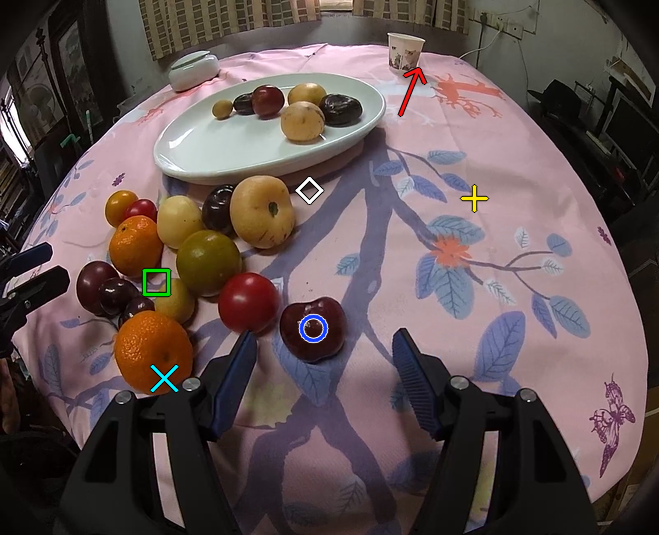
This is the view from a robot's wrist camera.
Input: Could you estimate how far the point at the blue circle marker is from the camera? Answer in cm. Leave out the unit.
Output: 11.4
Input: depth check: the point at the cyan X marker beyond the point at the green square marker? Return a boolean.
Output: False
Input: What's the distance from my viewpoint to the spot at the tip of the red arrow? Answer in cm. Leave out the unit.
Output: 37.2
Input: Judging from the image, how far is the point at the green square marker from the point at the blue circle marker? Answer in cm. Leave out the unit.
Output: 12.5
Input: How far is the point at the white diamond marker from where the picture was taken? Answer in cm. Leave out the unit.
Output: 19.2
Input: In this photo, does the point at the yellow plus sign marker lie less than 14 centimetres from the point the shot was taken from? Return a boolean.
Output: False
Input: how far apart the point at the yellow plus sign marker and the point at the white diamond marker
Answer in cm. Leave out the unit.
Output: 13.5
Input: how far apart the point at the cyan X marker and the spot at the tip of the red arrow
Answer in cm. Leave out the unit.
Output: 59.9
